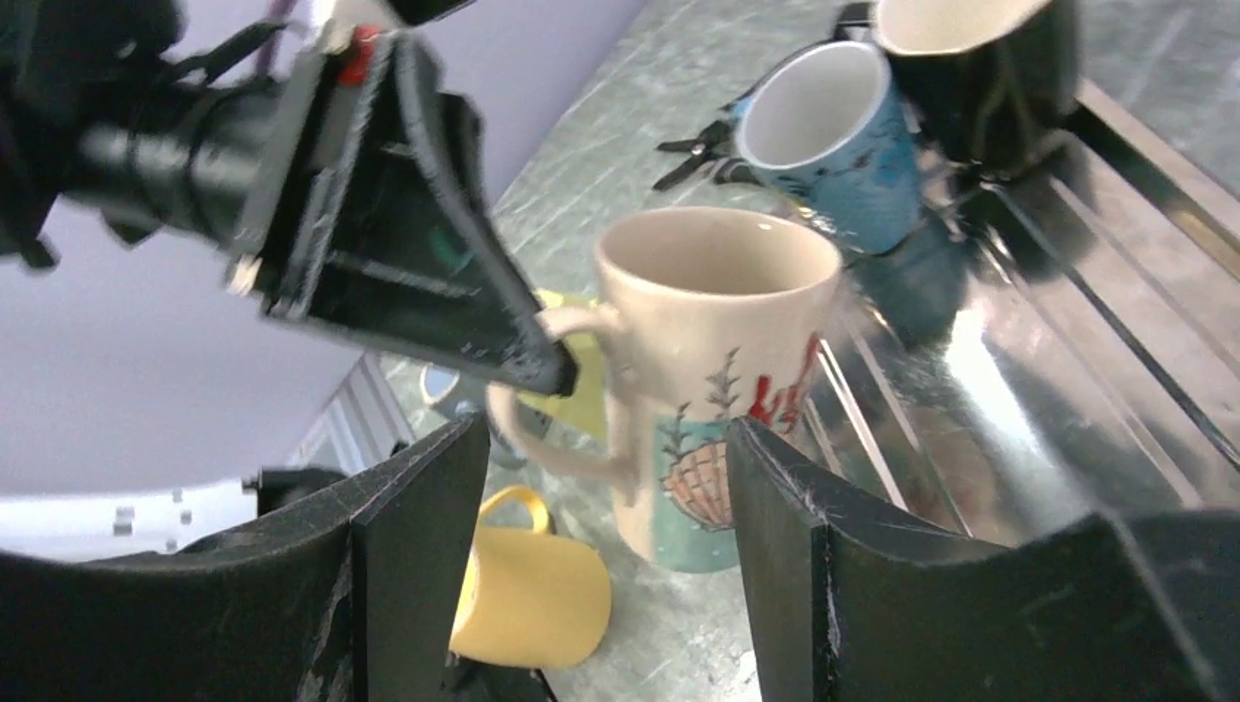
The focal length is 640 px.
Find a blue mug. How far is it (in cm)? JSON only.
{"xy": [803, 123], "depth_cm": 36.2}
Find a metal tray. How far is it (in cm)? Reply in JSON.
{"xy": [1027, 394], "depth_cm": 31.1}
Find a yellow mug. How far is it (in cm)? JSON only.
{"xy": [535, 588], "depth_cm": 36.0}
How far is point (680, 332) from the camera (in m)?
0.206
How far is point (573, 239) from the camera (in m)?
0.575
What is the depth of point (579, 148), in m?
0.626
